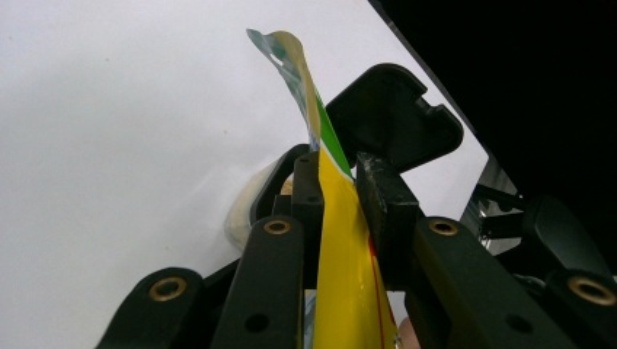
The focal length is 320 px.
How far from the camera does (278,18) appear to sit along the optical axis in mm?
340

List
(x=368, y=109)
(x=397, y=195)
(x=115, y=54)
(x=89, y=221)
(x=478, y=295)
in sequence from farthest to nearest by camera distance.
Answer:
(x=115, y=54) → (x=89, y=221) → (x=368, y=109) → (x=397, y=195) → (x=478, y=295)

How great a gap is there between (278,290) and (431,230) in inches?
1.57

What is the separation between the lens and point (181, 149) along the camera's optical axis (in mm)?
260

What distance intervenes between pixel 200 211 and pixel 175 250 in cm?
3.5

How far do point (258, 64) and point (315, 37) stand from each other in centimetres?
8.6

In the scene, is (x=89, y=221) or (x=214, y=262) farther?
(x=214, y=262)

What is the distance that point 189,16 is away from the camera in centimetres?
29.1

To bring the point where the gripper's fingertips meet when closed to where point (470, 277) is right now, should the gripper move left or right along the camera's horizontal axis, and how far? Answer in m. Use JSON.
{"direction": "right", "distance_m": 0.021}

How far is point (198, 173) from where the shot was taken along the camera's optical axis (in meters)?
0.262

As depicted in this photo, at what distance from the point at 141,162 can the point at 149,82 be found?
69 millimetres

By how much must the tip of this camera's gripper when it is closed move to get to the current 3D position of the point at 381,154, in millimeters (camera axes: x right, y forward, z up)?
(42, 110, 16)

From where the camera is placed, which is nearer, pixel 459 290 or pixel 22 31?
pixel 459 290

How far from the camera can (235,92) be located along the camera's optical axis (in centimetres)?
29.6

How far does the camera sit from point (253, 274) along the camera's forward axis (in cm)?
6.3

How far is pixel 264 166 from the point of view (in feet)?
0.960

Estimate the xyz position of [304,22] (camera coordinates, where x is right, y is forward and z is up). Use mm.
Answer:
(-4, 357, 173)

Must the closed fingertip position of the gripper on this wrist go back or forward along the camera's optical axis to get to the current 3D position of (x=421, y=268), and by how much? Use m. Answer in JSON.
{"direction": "back", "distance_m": 0.036}

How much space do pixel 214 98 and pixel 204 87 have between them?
0.48 inches

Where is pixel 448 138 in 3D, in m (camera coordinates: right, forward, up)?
(0.084, 0.188, 0.021)

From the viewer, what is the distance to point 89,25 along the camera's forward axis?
0.248 m

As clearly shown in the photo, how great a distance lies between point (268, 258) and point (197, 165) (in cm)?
21.5

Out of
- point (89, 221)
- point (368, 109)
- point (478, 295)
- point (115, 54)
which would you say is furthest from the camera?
point (115, 54)

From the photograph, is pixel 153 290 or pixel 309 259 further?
pixel 309 259

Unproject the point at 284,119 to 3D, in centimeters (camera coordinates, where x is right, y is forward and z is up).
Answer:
(-2.4, 31.5, 5.5)

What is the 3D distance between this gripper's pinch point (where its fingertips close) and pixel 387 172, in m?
0.020

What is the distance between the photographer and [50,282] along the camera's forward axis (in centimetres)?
20.1
